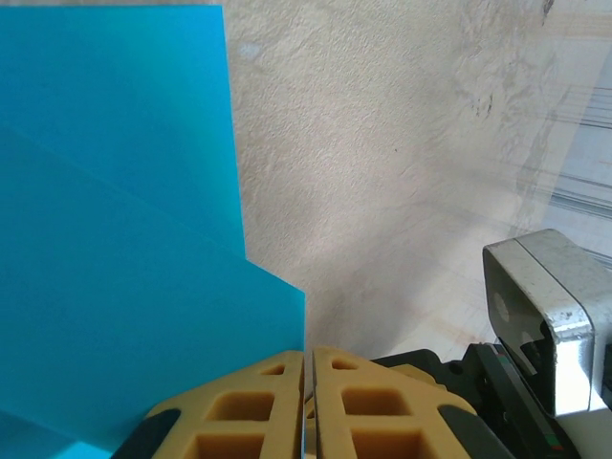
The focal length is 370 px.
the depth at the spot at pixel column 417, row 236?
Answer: 183 mm
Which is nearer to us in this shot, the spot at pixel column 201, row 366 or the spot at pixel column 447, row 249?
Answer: The spot at pixel column 201, row 366
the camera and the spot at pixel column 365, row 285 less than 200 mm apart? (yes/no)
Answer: Yes
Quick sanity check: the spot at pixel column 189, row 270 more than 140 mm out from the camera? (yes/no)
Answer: No
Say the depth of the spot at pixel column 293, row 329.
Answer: 86 mm
